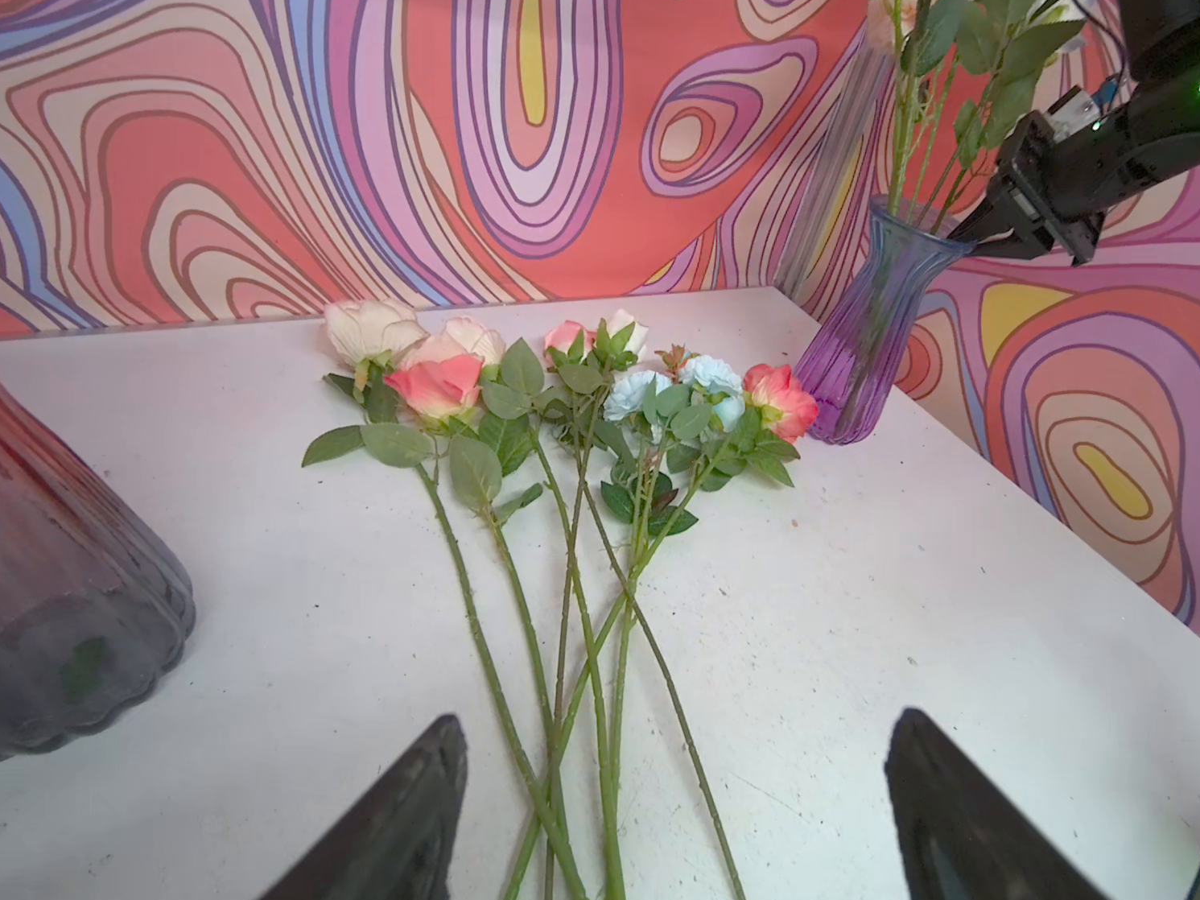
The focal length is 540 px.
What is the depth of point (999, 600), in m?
0.482
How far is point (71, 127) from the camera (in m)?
0.400
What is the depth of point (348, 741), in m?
0.283
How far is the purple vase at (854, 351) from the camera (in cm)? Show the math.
Physical size ≈ 21.8 cm
Edge pixels: (810, 435), (919, 229)
Apparent size = √((919 - 810)² + (435 - 229)²) = 233 px
Depth = focal length × physical size / apparent size = 540 × 21.8 / 233 = 50.5 cm
